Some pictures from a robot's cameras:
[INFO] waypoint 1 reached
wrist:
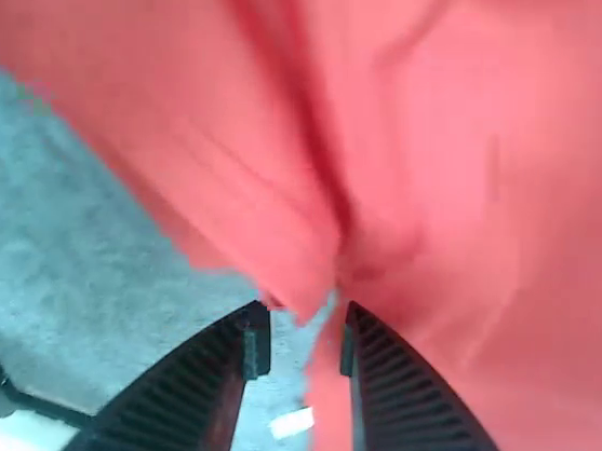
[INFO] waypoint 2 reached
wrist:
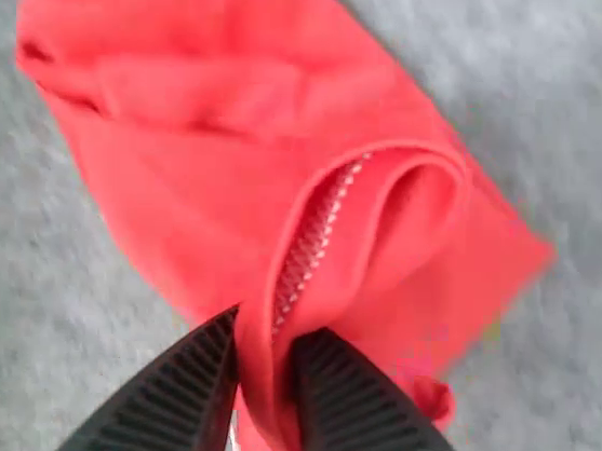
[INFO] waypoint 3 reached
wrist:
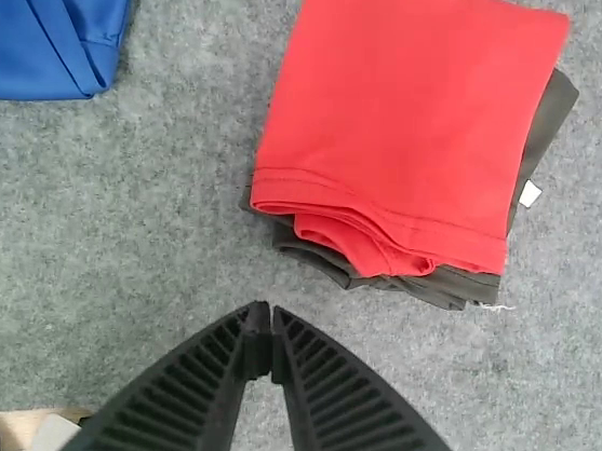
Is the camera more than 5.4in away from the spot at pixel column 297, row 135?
yes

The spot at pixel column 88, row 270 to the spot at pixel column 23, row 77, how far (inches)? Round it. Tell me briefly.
Roughly 4in in a straight line.

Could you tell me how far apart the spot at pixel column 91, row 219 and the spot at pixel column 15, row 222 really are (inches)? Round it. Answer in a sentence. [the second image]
That's roughly 1in.

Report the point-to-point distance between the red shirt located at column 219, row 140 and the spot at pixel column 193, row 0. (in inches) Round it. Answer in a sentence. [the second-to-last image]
I get 2in.

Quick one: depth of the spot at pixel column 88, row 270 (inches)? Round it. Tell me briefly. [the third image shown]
10in, roughly.

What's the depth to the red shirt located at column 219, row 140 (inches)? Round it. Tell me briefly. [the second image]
7in or so.

